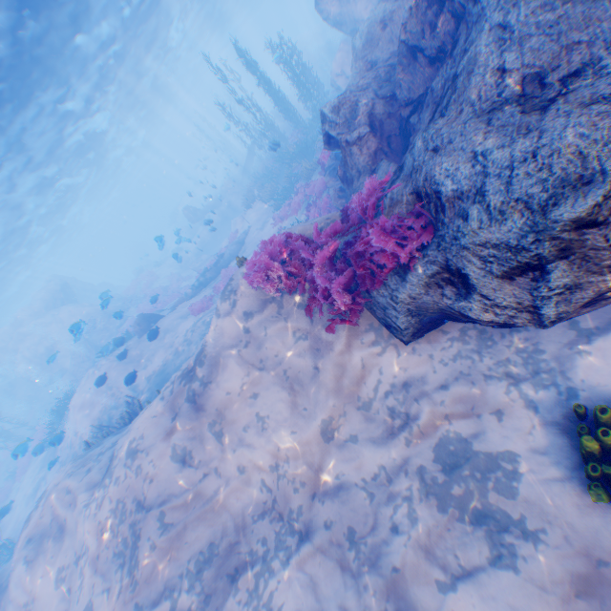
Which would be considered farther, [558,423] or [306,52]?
[306,52]

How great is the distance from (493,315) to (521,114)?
2573 mm

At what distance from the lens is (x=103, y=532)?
6.42m

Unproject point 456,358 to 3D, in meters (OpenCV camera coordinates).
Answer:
(2.46, 0.86, 4.97)

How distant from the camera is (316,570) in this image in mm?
4430

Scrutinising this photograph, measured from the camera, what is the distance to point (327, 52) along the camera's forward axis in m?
31.9

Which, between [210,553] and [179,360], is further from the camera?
[179,360]

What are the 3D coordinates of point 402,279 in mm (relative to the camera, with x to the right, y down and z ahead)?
(1581, -428, 4984)

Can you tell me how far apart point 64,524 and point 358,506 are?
7.83 m

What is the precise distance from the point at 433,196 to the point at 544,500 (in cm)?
412

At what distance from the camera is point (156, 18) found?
2138cm

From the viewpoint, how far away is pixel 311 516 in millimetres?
4938

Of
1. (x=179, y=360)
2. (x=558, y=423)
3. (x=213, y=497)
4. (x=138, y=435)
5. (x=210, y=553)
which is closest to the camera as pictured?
(x=558, y=423)

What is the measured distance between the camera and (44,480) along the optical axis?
17.0m

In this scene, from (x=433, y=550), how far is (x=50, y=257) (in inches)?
2435

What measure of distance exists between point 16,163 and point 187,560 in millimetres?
24235

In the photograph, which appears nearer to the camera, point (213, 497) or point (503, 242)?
point (503, 242)

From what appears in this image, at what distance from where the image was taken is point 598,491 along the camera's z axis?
3.10 m

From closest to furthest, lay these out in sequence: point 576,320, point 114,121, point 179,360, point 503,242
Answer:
point 503,242, point 576,320, point 179,360, point 114,121

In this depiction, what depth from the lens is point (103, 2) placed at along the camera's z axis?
14977mm

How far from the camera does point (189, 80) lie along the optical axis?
46750 millimetres

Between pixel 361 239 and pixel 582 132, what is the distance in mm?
2943

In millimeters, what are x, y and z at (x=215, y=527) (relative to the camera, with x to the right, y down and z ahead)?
(-1615, 3973, 5469)
